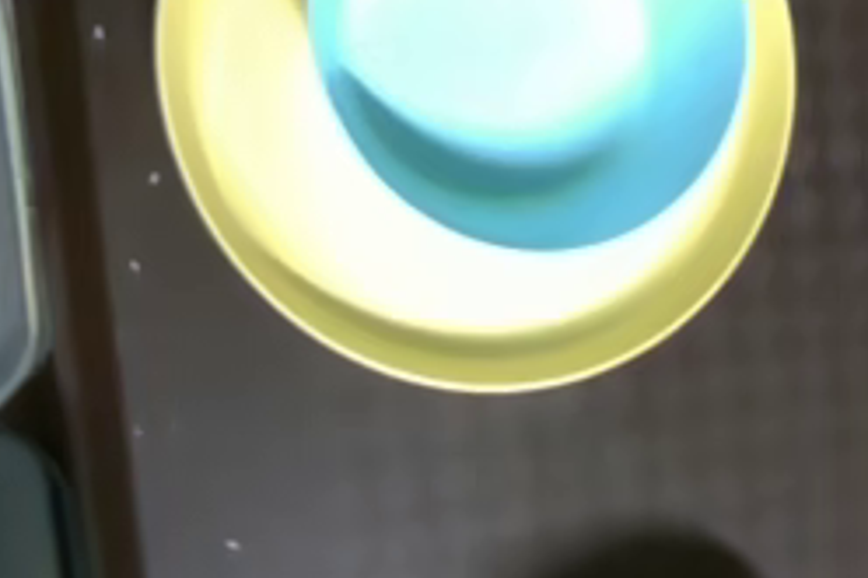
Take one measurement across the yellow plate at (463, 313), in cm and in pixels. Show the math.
True size ≈ 18.8 cm
Edges: (159, 59), (792, 59)
Size in pixels = 792 - 159 = 633 px
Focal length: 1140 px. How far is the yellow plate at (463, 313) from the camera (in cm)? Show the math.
Depth = focal length × true size / size in pixels = 1140 × 18.8 / 633 = 33.9 cm
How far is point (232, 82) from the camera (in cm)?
31.1
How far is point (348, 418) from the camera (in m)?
0.33
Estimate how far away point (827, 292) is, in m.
0.38
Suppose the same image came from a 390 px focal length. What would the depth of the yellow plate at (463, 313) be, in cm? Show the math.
Depth = focal length × true size / size in pixels = 390 × 18.8 / 633 = 11.6 cm
